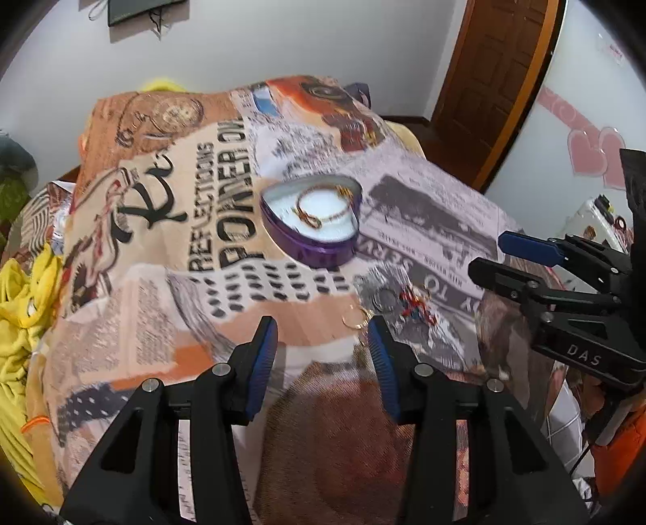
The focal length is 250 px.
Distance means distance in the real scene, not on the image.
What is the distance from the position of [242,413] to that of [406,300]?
6.53 inches

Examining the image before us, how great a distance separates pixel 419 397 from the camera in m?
0.068

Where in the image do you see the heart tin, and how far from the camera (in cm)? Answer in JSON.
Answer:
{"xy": [313, 220], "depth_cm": 22.3}

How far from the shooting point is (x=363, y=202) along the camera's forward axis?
274 millimetres

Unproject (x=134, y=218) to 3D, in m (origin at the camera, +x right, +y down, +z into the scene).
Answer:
(-0.193, -0.043, 0.197)

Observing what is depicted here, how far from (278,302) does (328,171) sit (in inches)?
7.56

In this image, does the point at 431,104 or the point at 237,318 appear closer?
the point at 237,318

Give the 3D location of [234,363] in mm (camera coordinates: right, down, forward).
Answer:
(-33, 39, 83)

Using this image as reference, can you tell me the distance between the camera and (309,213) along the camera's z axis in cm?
23.0

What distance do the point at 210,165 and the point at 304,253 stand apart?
0.598 feet

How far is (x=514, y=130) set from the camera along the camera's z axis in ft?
2.502

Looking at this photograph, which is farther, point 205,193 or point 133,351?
point 205,193

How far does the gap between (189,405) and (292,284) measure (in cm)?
14.4

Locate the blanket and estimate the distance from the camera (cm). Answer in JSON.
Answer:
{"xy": [161, 258], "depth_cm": 17.6}

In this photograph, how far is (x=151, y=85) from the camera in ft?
2.548

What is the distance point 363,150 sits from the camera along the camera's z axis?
1.218 ft

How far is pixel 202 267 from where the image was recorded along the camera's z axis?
0.195m

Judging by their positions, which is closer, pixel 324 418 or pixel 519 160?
pixel 324 418

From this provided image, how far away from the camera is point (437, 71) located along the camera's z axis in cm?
146.3
